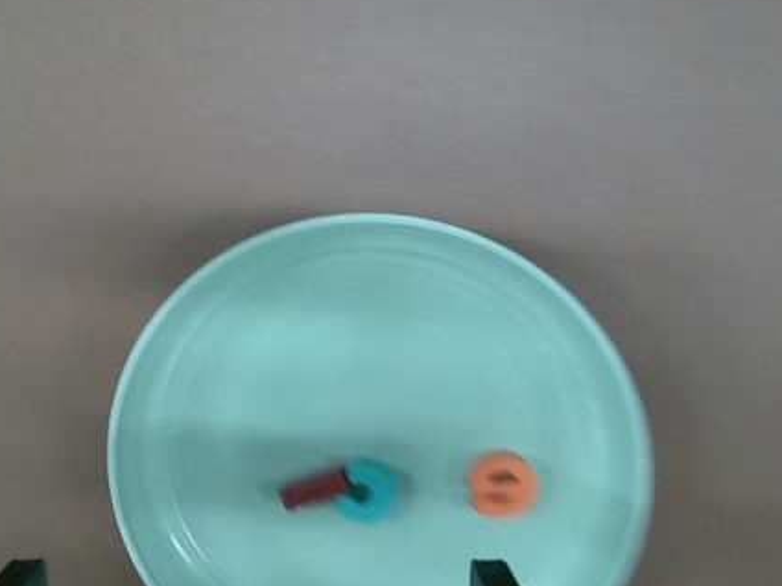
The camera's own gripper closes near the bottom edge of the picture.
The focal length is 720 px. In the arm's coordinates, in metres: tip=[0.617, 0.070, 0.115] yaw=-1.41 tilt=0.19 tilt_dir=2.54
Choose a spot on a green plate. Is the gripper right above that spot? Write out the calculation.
Green plate: pixel (404, 343)
Spot straight below the gripper: (320, 397)
Gap right in the picture ≈ 0.032 m
Gap up in the picture ≈ 0.022 m
Picture right, in the arm's axes = (cos(yaw), sin(yaw)) = (cos(-1.41), sin(-1.41)) = (0.160, -0.987)
Picture up, in the arm's axes = (-sin(yaw), cos(yaw)) = (0.987, 0.160)
Move = gap right × picture right + gap up × picture up = 0.032 × (0.160, -0.987) + 0.022 × (0.987, 0.160) = (0.027, -0.028) m
New position = tip + move = (0.617, 0.070) + (0.027, -0.028) = (0.644, 0.042) m
Length of the move = √(0.027² + (-0.028)²) = 0.039 m
Lined up (within 0.02 m)? 0.039 ≥ 0.02, so no
